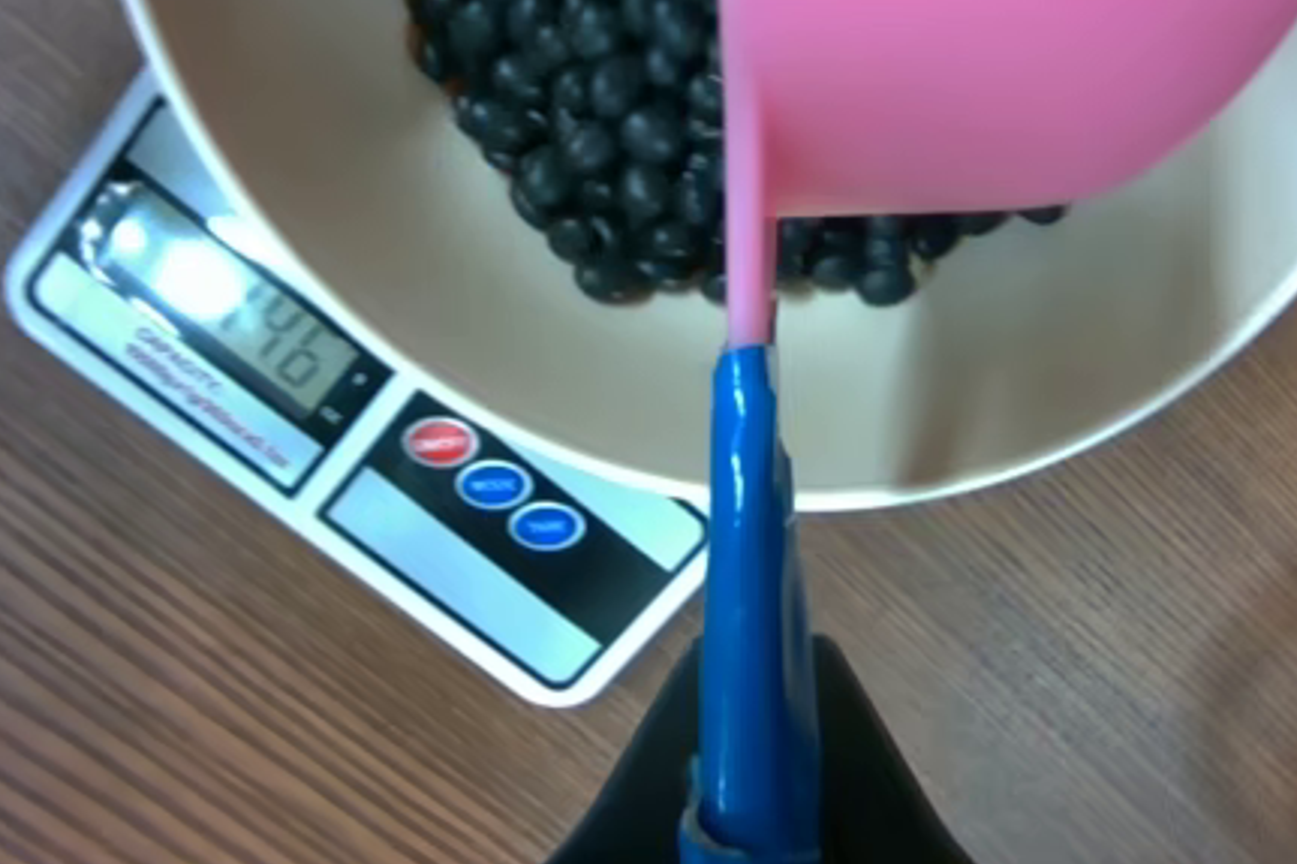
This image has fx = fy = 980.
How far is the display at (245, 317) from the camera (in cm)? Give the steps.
Real size ≈ 5.2 cm
Endpoints: (113, 221), (332, 380)
Size in pixels = √((332 - 113)² + (380 - 221)²) = 271 px
Depth = focal length × real size / size in pixels = 980 × 5.2 / 271 = 18.8 cm
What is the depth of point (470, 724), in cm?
23.6
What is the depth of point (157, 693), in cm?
22.9
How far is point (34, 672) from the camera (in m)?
0.226
